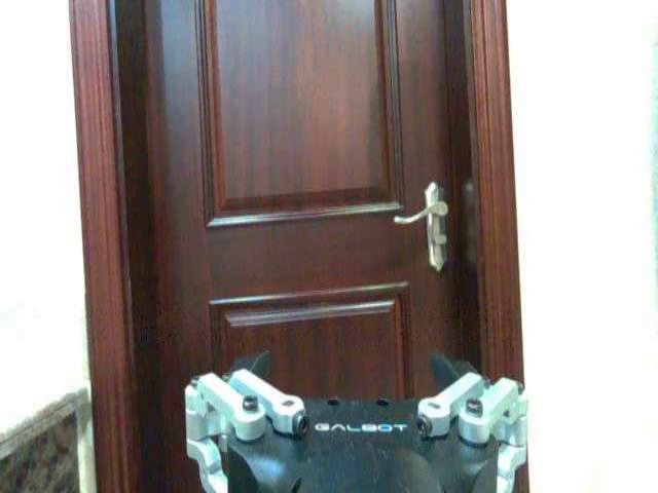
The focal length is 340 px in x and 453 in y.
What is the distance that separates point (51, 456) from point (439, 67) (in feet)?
2.974

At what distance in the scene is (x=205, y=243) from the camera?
28.88 inches

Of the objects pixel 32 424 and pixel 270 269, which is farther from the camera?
pixel 270 269

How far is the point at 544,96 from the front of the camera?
2.146ft

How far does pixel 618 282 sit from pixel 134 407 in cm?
95.3

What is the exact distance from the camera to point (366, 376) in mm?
746

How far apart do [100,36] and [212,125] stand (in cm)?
22.3

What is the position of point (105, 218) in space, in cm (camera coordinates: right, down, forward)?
(-42.3, -4.8, 62.3)

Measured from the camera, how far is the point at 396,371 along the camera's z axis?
747 mm

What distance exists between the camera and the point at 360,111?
74.5 cm

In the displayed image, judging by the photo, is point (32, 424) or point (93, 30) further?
point (93, 30)

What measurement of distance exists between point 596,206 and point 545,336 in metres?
0.215

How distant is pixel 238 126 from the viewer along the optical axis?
0.735 metres

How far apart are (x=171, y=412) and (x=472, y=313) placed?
2.170 ft

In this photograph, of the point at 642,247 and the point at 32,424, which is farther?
the point at 642,247

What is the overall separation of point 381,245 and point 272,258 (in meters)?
0.241

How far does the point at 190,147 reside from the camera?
0.730 metres

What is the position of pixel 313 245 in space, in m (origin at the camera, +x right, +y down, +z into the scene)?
(-0.043, -0.011, 0.742)

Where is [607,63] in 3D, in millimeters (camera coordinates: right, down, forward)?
(539, -279, 654)

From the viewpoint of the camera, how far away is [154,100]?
0.719 meters

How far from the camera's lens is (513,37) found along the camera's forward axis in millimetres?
656
